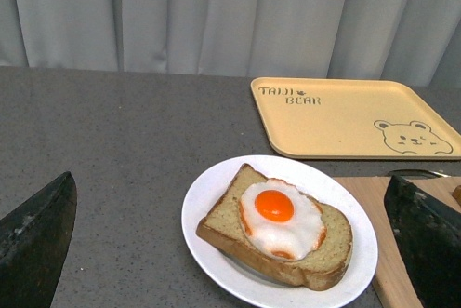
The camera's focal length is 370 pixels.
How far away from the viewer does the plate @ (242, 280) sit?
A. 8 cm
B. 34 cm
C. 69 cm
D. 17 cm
B
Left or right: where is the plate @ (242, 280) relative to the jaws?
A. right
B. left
A
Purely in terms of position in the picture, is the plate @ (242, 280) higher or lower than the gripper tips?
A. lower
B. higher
A
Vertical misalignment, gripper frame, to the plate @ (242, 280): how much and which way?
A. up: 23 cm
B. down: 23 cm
B
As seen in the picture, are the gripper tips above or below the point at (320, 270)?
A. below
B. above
B
